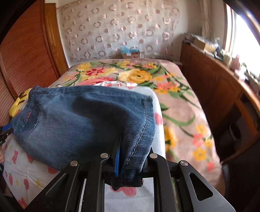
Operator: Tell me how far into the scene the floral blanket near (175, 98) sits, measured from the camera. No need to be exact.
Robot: 63 cm
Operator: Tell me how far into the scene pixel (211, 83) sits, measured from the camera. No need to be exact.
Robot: 85 cm
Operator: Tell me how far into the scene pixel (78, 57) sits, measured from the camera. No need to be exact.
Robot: 181 cm
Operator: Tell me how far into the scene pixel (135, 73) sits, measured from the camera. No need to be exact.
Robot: 91 cm
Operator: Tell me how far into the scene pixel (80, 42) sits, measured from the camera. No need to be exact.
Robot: 157 cm
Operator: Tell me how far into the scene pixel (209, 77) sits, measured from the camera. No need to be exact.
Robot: 88 cm
